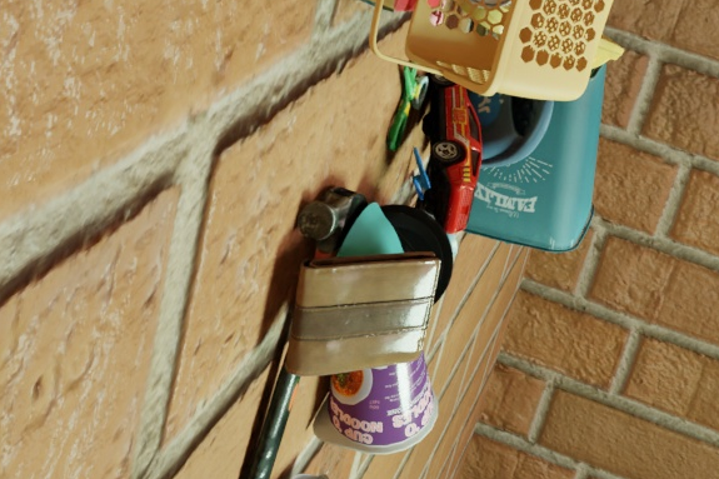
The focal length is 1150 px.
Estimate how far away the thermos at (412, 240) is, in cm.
114.4
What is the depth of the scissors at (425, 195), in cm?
124.2
